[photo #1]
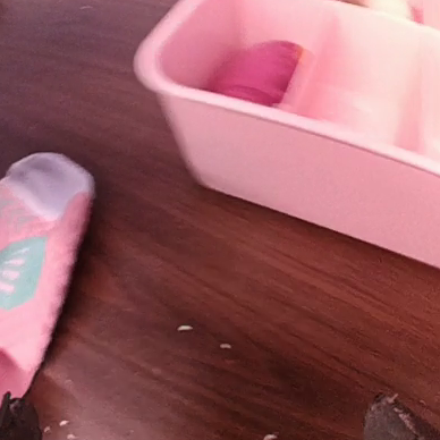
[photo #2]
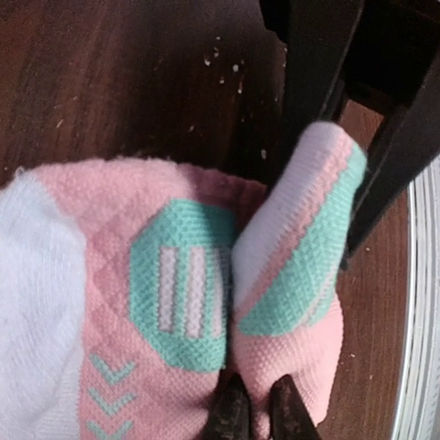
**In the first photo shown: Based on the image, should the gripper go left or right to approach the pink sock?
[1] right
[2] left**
2

